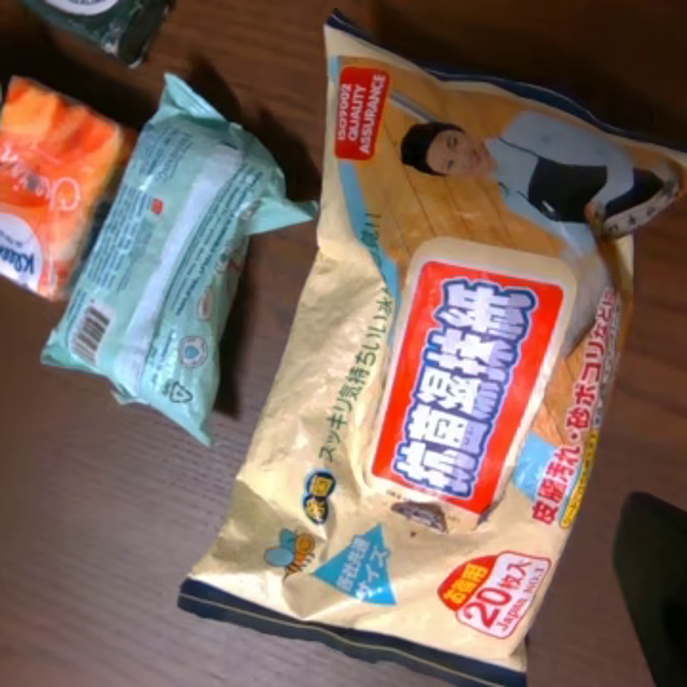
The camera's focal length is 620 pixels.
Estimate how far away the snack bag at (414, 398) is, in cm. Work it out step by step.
Actual size ~ 20.2 cm
Edges: (328, 642), (526, 87)
Size in the image = sqrt((526 - 328)**2 + (642 - 87)**2) = 589 px
Depth = focal length * actual size / size in the image = 620 * 20.2 / 589 = 21.3 cm
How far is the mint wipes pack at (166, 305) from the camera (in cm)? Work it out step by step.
Actual size ~ 11.3 cm
Edges: (123, 402), (246, 133)
Size in the image = sqrt((246 - 123)**2 + (402 - 133)**2) = 296 px
Depth = focal length * actual size / size in the image = 620 * 11.3 / 296 = 23.7 cm
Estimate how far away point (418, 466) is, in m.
0.21
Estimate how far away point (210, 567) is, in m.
0.23
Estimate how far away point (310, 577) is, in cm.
22.4
